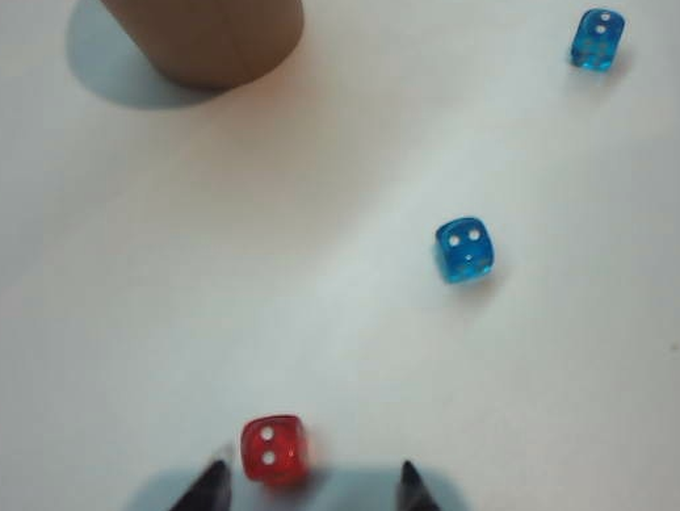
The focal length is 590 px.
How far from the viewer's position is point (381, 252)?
150 mm

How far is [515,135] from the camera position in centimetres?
15.9

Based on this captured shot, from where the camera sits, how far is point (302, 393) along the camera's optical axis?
5.43 inches

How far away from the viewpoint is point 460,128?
0.163 m

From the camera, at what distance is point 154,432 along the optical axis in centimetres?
13.9

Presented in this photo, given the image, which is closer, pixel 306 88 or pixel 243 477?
pixel 243 477

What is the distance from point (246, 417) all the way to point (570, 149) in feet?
0.348

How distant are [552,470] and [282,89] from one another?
0.125 meters

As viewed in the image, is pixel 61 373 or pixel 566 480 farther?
pixel 61 373

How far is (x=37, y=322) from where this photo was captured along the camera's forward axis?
0.157m

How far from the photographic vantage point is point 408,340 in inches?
5.48

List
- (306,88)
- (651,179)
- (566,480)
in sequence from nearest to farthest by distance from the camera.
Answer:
(566,480)
(651,179)
(306,88)

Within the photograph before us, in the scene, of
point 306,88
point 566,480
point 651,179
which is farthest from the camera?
point 306,88

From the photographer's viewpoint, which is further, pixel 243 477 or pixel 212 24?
pixel 212 24

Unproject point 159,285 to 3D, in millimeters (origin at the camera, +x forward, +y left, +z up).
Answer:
(156, 46, -8)

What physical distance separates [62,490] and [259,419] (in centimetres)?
4.9

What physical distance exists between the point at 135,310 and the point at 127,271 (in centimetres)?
1.2

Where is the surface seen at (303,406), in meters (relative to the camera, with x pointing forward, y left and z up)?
(0.137, 0.008, -0.034)

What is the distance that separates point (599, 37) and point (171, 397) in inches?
5.61

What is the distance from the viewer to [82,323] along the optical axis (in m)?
0.155

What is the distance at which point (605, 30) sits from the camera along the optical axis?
6.12 inches

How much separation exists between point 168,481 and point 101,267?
5.9 centimetres

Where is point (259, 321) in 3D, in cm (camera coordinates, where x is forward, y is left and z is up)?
(14.7, 2.0, -1.6)
